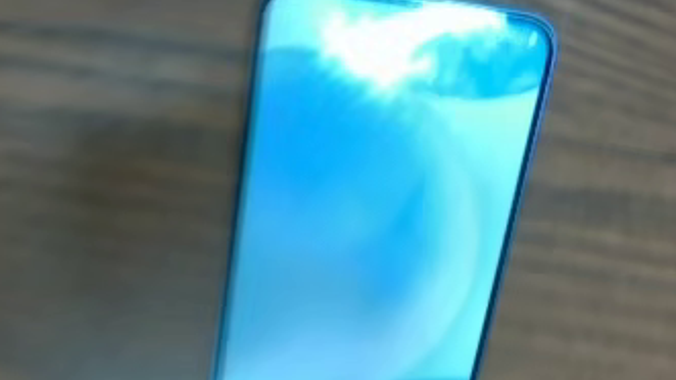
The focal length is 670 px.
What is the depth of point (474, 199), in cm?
17.6
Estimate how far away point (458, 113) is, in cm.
16.9
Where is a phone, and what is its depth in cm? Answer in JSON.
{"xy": [399, 76], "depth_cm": 16.7}
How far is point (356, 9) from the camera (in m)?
0.163
